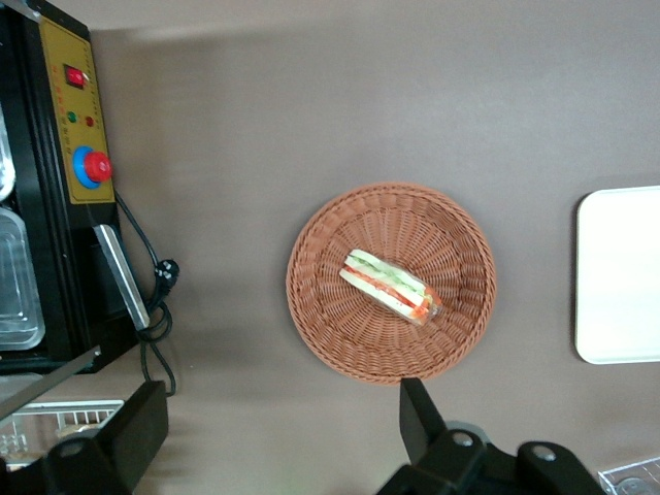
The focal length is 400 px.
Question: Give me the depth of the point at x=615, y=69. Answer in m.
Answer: 0.556 m

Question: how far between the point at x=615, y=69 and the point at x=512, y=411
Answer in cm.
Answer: 52.9 cm

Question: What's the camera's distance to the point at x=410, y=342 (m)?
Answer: 0.616 m

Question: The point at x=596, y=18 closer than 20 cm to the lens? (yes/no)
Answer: No

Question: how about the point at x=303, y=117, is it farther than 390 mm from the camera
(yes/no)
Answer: Yes

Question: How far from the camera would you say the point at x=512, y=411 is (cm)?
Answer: 63.9 cm

